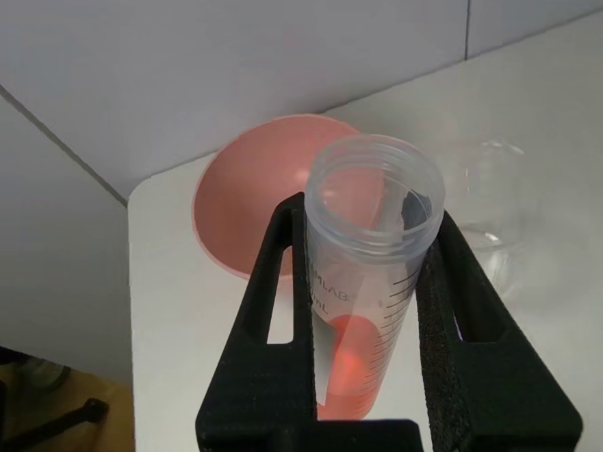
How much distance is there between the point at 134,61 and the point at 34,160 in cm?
15.1

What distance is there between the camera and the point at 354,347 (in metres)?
0.13

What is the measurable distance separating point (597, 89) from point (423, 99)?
15.9cm

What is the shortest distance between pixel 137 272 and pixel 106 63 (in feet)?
0.62

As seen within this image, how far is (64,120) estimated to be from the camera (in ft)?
1.32

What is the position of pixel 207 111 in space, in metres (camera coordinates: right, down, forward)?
(-0.090, -0.111, 0.430)

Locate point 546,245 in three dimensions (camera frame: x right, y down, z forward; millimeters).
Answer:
(195, 16, 340)

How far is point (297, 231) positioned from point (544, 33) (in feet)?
1.50

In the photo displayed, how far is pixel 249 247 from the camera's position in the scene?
384mm

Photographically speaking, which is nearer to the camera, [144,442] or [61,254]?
[144,442]

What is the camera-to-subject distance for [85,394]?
4.025 ft

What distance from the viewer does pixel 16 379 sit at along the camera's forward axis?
51.35 inches

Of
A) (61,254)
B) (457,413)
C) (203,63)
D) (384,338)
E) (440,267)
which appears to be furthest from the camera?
(61,254)

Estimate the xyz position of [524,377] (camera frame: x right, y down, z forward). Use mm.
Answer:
(36, 25, 70)

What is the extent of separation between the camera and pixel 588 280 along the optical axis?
1.045 feet

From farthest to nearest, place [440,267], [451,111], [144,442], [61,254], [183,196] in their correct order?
[61,254], [183,196], [451,111], [144,442], [440,267]

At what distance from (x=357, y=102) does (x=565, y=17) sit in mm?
228

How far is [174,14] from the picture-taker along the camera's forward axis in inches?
13.61

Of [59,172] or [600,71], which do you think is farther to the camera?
[59,172]

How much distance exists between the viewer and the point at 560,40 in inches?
16.98

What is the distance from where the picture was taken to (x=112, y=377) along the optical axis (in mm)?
1053

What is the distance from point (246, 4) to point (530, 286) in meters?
0.31
